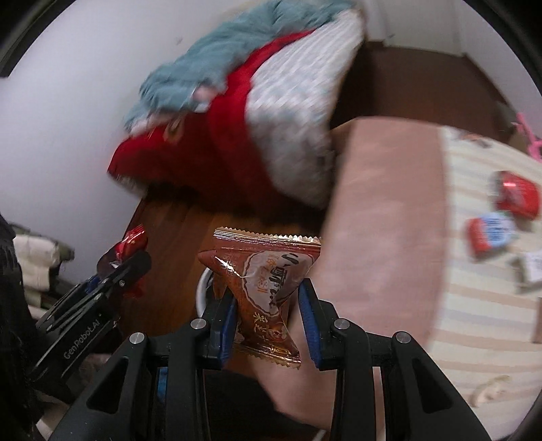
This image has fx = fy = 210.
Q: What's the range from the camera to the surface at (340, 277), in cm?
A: about 27.3 centimeters
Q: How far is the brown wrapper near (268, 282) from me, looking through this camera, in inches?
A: about 4.0 inches
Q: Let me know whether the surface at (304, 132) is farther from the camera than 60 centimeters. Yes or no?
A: no
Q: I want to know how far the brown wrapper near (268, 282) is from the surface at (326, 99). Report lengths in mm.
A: about 485 millimeters
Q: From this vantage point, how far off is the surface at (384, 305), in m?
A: about 0.229 meters
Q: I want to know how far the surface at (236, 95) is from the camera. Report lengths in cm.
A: about 50.4 centimeters
